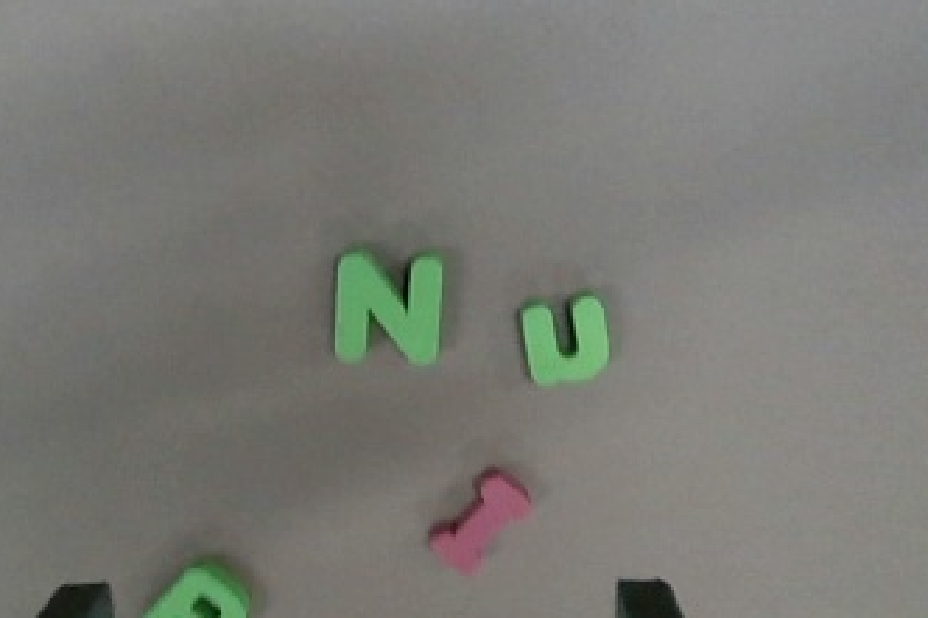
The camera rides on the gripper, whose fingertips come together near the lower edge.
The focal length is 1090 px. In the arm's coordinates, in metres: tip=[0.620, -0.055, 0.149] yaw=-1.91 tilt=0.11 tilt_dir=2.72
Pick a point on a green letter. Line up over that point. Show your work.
Green letter: pixel (409, 317)
Going straight down, the gripper lands at: (397, 320)
Error right in the image ≈ 0.004 m
Error up in the image ≈ 0.001 m
Image right, in the arm's axes = (cos(yaw), sin(yaw)) = (cos(-1.91), sin(-1.91)) = (-0.333, -0.943)
Image up, in the arm's axes = (-sin(yaw), cos(yaw)) = (0.943, -0.333)
Move = error right * image right + error up * image up = 0.004 * (-0.333, -0.943) + 0.001 * (0.943, -0.333) = (0.000, -0.004) m
Target = tip + move = (0.620, -0.055) + (0.000, -0.004) = (0.620, -0.059) m
Length of the move = sqrt(0.000^2 + (-0.004)^2) = 0.004 m
Lined up before the move (within 0.02 m)? 0.004 < 0.02, so yes
